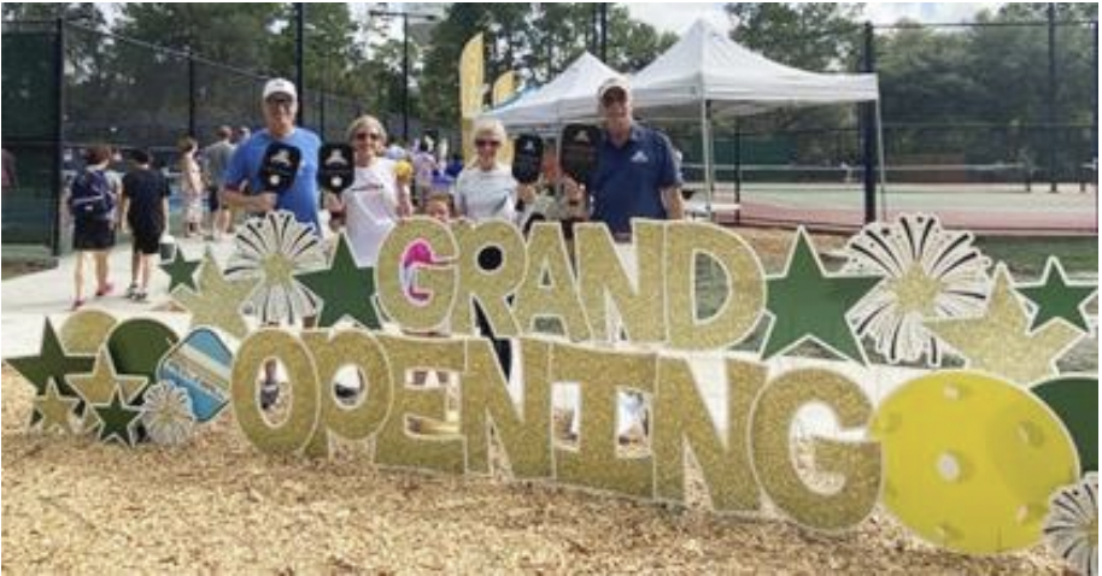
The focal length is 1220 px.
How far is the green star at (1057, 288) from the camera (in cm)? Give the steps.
Opposite edges: (1016, 287), (1097, 287)
True size ~ 25.2 cm
Apparent size = 1097 - 1016 = 81 px
Depth = focal length * true size / apparent size = 1220 * 25.2 / 81 = 379.6 cm
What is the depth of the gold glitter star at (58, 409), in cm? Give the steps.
Opposite edges: (51, 378), (51, 431)
True size ~ 24.1 cm
Apparent size = 431 - 378 = 53 px
Depth = focal length * true size / apparent size = 1220 * 24.1 / 53 = 554.8 cm
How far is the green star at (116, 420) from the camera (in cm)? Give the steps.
Opposite edges: (98, 431), (144, 431)
True size ~ 20.2 cm
Apparent size = 144 - 98 = 46 px
Depth = focal length * true size / apparent size = 1220 * 20.2 / 46 = 535.7 cm
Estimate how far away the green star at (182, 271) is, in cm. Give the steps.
Opposite edges: (177, 245), (177, 286)
True size ~ 18.1 cm
Apparent size = 286 - 245 = 41 px
Depth = focal length * true size / apparent size = 1220 * 18.1 / 41 = 538.6 cm
